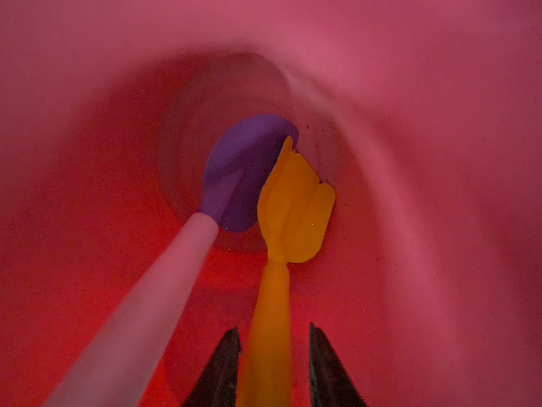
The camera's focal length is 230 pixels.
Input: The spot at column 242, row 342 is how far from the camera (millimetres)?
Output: 145 mm
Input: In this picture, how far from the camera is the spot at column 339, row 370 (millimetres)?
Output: 68 mm
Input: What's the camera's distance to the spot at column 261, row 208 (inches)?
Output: 5.5 in
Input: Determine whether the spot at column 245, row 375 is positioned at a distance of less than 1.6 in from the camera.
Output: nope
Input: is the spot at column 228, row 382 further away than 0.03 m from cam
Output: yep
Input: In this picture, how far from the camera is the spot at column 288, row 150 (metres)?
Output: 0.156 m
